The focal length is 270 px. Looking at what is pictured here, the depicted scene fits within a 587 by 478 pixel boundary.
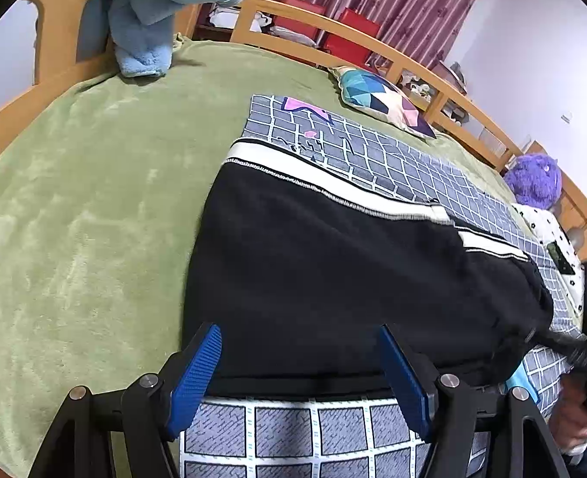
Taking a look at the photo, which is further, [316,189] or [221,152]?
[221,152]

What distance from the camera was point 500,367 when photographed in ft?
0.711

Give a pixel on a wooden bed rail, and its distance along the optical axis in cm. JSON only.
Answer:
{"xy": [358, 37], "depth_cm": 81.4}

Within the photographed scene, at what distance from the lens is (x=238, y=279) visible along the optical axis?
185mm

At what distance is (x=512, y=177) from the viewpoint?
117.0 centimetres

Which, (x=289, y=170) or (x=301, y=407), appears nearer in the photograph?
(x=301, y=407)

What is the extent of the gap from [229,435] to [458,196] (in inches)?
24.05

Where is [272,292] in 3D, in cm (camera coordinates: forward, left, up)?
(18.8, 1.5, -3.8)

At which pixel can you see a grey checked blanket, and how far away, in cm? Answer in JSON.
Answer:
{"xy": [390, 160], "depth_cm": 46.5}

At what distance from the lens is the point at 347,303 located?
20.7 cm

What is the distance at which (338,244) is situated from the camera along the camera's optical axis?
0.240m

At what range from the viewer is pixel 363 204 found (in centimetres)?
29.4

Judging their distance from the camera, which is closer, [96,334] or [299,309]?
[96,334]

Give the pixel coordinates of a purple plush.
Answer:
[533, 182]

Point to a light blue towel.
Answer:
(161, 13)

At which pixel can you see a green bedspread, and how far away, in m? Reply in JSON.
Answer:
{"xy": [87, 217], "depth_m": 0.184}

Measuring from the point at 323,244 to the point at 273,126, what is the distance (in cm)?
26.2

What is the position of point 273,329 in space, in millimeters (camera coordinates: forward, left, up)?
(167, 13, -59)

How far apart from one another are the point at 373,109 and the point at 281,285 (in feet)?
2.351

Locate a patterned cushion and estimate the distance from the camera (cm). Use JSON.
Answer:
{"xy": [382, 100], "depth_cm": 72.2}

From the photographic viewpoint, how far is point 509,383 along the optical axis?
21.9 cm

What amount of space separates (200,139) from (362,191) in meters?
0.223

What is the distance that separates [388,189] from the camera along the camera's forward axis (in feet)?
1.312
